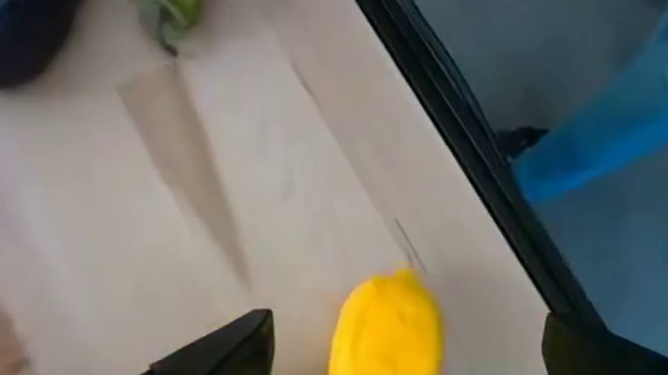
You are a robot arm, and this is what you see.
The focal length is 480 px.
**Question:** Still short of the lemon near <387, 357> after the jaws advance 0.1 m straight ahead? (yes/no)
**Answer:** no

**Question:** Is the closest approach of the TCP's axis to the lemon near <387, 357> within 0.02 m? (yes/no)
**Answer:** no

